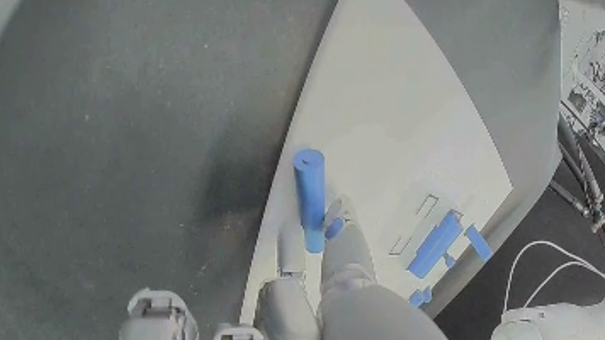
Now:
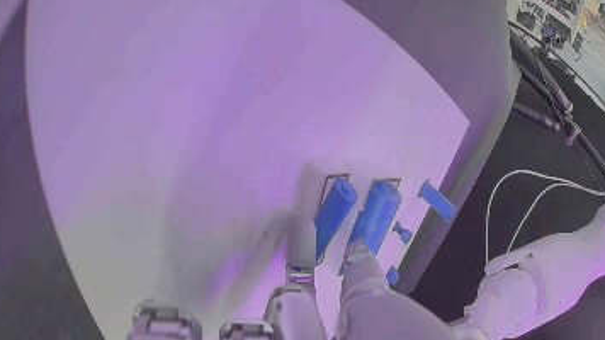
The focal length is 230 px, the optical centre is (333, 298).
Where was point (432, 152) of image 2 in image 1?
[482, 202]
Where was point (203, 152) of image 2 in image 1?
[380, 148]
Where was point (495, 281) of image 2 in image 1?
[509, 328]
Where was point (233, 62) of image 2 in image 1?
[412, 106]
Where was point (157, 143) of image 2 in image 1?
[365, 129]
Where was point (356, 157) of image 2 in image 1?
[440, 189]
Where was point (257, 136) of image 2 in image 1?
[404, 153]
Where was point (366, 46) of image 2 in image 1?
[467, 121]
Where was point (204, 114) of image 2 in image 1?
[390, 127]
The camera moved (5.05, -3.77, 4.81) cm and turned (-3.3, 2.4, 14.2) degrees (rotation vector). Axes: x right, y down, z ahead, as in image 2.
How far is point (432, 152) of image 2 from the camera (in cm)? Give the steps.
Same point in image 1: (482, 202)
Lens distortion: too large to triangulate
Depth by eye ≈ 21.4 cm
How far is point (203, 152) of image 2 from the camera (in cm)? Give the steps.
Same point in image 1: (380, 148)
Lens distortion: too large to triangulate
Depth by eye ≈ 6.9 cm
